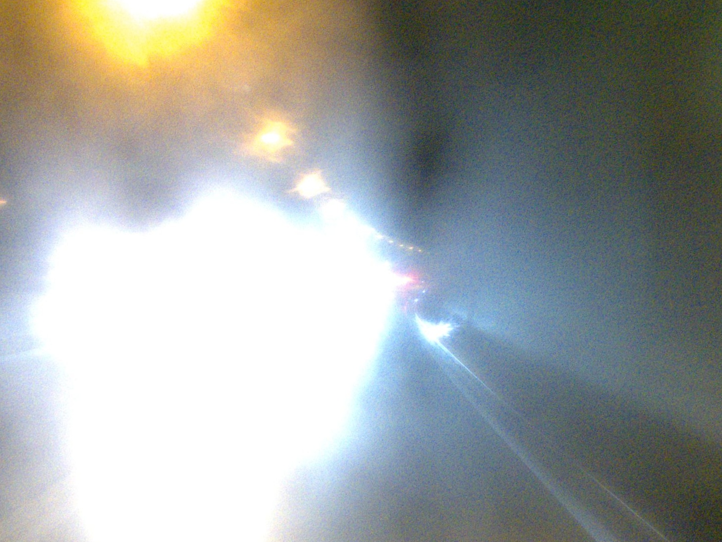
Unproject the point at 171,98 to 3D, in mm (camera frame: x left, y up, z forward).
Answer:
(3960, 3443, 16803)

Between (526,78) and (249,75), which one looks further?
(249,75)

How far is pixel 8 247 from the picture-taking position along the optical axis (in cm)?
1658

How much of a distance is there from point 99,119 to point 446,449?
1326 centimetres

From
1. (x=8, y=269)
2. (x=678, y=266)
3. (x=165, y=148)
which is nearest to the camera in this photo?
(x=678, y=266)

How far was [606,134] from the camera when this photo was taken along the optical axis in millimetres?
10262

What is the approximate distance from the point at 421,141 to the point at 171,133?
6.59 m

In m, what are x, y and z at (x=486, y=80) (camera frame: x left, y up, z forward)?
(-2.31, 3.33, 14.71)

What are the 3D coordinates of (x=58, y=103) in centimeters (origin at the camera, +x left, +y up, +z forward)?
(624, 329, 1656)

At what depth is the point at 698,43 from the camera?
7.29 m

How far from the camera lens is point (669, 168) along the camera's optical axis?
27.3 ft

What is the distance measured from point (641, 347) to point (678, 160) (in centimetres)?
205

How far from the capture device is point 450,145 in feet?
71.2

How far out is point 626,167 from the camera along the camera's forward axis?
976 centimetres

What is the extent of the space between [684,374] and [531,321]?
288 inches

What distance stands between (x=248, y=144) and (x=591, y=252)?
13536 mm

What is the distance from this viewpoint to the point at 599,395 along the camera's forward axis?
955cm

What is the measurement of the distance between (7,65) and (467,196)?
14.2 m

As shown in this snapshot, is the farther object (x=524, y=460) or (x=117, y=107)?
(x=117, y=107)

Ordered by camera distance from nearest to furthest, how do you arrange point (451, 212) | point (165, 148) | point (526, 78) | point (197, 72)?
point (526, 78) < point (197, 72) < point (165, 148) < point (451, 212)

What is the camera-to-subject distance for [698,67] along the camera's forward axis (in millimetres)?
7341

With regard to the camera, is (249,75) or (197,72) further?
(249,75)

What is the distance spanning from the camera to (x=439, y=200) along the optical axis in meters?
33.4
